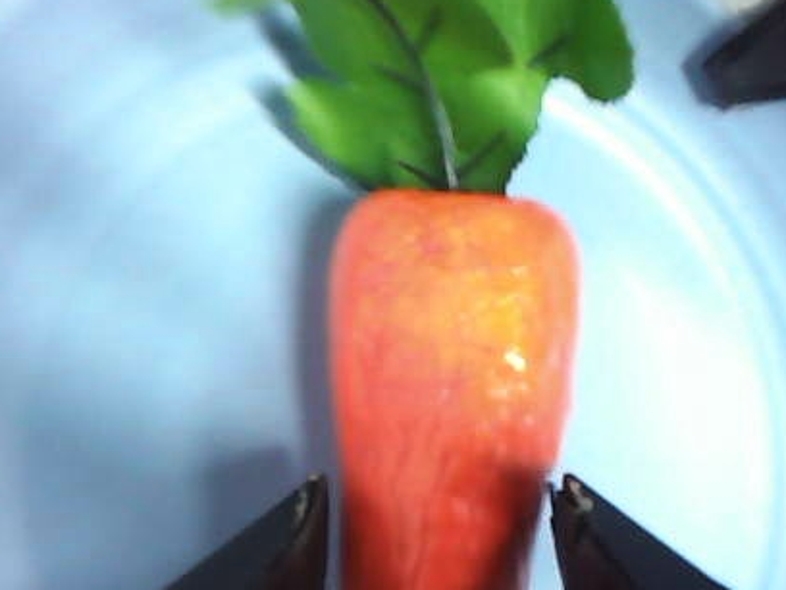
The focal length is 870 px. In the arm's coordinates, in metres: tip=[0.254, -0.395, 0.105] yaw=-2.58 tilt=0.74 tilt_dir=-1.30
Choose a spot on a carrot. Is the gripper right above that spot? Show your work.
Carrot: pixel (453, 284)
Where the gripper would land: (443, 505)
Error right in the picture ≈ 0.000 m
Error up in the picture ≈ 0.034 m
Picture right, in the arm's axes = (cos(yaw), sin(yaw)) = (cos(-2.58), sin(-2.58)) = (-0.846, -0.533)
Picture up, in the arm's axes = (-sin(yaw), cos(yaw)) = (0.533, -0.846)
Move = error right · picture right + error up · picture up = 0.000 · (-0.846, -0.533) + 0.034 · (0.533, -0.846) = (0.018, -0.029) m
Target = tip + move = (0.254, -0.395) + (0.018, -0.029) = (0.272, -0.424) m
Length of the move = √(0.018² + (-0.029)²) = 0.034 m
Lined up (within 0.02 m)? 0.034 ≥ 0.02, so no
